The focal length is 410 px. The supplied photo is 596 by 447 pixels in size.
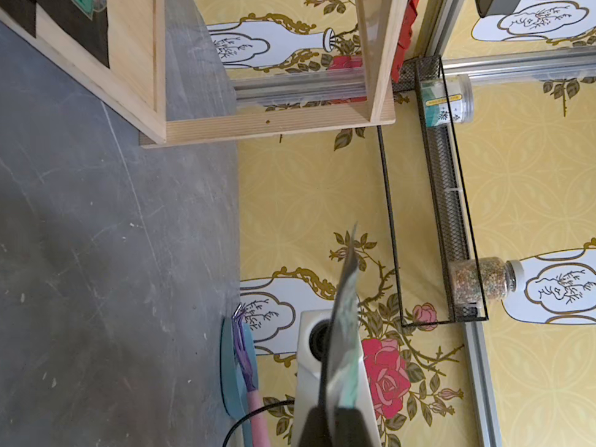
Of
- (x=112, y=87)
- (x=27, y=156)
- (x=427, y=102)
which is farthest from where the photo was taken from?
(x=427, y=102)

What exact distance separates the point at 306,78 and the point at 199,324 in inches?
20.85

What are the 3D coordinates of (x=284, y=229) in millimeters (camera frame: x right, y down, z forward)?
(-23, 8, 802)

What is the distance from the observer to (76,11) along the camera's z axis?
9.81 inches

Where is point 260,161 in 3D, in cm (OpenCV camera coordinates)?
(-7.3, -12.0, 83.4)

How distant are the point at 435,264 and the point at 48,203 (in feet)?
2.120

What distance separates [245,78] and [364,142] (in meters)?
0.268

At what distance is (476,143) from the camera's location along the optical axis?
2.647 feet

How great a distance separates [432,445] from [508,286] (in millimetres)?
287

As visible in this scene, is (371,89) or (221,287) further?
(221,287)

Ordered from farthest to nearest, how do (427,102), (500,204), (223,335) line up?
1. (500,204)
2. (427,102)
3. (223,335)

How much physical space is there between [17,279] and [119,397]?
0.428ft

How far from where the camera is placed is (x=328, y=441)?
0.271 feet

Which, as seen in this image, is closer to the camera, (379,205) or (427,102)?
(427,102)

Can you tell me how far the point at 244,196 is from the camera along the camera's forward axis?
2.689ft

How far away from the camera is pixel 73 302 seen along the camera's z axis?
272 mm

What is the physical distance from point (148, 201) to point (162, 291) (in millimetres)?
81

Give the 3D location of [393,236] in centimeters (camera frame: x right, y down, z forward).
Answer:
(17.0, 2.0, 70.7)

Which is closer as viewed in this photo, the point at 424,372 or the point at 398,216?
the point at 424,372

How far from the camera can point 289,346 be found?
75.5 cm

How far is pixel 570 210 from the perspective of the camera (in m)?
0.759

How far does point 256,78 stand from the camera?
0.824m

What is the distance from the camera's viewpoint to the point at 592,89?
2.661 feet
